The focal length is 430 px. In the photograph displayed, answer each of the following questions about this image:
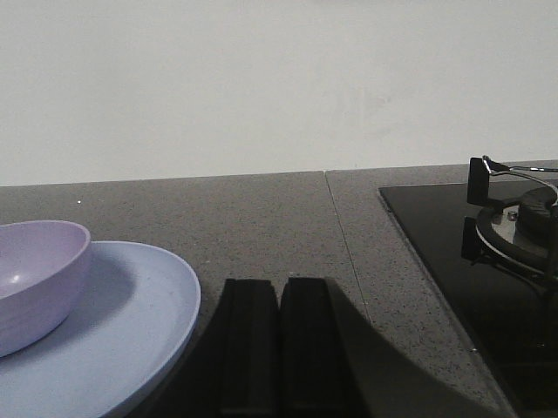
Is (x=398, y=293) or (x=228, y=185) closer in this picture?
(x=398, y=293)

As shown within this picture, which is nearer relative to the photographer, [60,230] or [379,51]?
[60,230]

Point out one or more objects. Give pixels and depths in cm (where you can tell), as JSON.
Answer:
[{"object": "black gas hob", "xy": [488, 262], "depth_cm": 36.1}, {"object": "purple bowl", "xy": [35, 279]}, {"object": "light blue plate", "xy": [132, 323], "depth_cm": 29.8}]

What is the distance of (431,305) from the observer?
316 mm

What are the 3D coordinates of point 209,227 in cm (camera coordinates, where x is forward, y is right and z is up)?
(46.6, -7.7, -3.4)

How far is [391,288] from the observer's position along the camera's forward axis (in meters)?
0.34

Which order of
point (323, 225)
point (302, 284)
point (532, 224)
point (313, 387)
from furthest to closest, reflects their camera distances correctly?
point (323, 225) > point (532, 224) > point (302, 284) > point (313, 387)

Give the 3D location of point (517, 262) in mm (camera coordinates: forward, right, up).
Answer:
(359, 193, -55)

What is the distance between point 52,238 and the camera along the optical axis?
0.34 meters

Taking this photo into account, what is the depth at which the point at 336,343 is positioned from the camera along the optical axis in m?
0.09

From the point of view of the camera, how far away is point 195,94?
605mm

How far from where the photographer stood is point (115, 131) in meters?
0.62

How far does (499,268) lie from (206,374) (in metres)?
0.34

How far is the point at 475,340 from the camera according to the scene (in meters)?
0.28

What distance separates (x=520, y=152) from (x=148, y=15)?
0.55 metres

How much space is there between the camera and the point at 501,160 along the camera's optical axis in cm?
63.9

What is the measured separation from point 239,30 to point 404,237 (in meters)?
0.35

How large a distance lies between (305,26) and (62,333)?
46.3 centimetres
